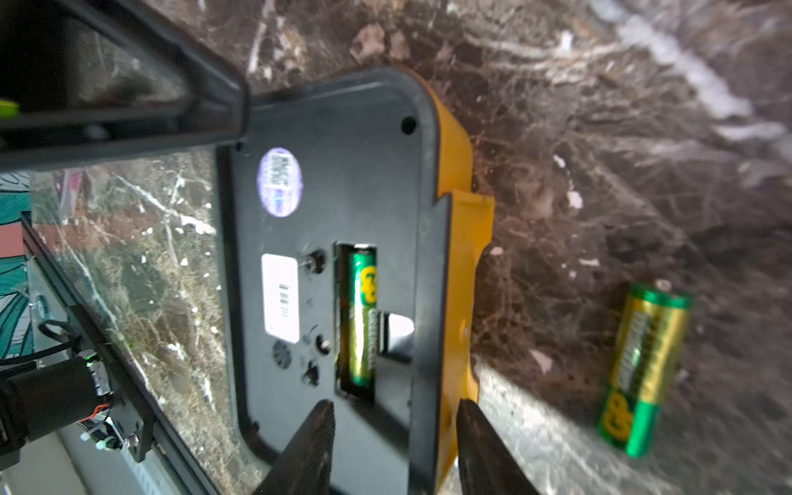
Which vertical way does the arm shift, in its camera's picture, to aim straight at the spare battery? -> Shift up, then it points at the spare battery.
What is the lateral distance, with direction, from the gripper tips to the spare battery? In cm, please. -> Maybe 7.1 centimetres right.
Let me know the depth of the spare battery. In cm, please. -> That's 7.9 centimetres.
